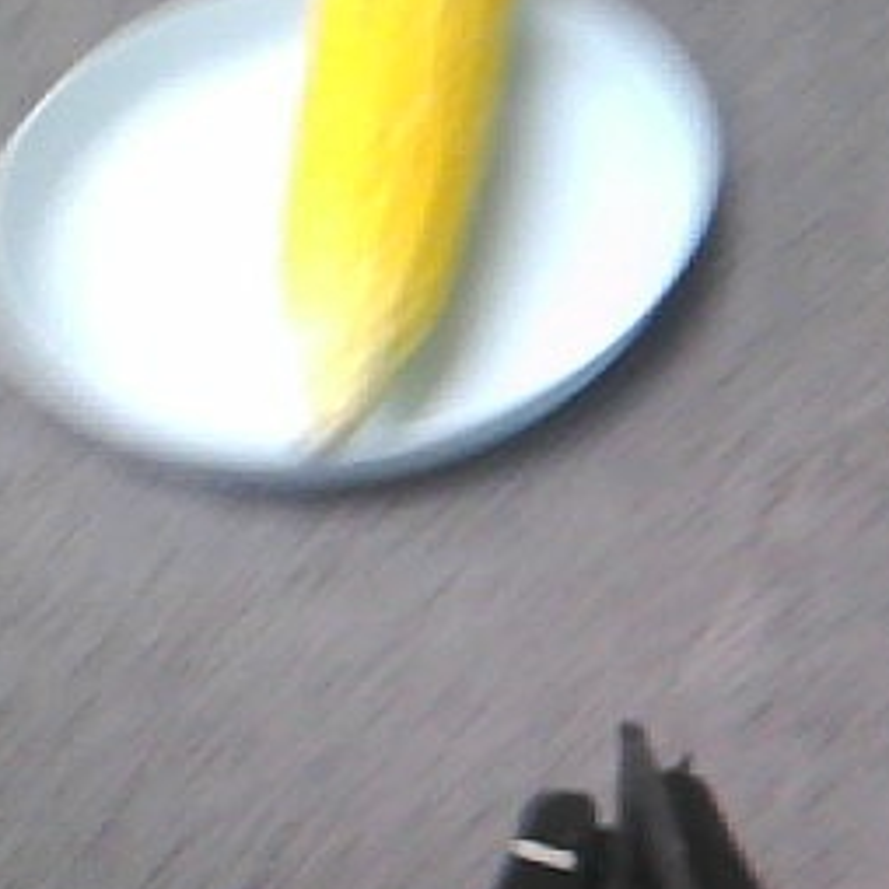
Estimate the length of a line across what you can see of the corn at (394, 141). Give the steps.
Actual span ≈ 4.7 cm
Edge pixels: (300, 128), (487, 155)
Span in pixels = √((487 − 300)² + (155 − 128)²) = 189 px
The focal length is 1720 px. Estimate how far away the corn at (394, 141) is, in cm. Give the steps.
Distance from the camera = focal length × actual span ÷ span in pixels = 1720 × 4.7 ÷ 189 = 42.8 cm
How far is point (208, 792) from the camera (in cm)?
34.7
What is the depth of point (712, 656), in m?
0.365
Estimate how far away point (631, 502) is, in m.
0.392
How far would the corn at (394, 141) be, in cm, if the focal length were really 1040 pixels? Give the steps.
Distance from the camera = focal length × actual span ÷ span in pixels = 1040 × 4.7 ÷ 189 = 25.9 cm
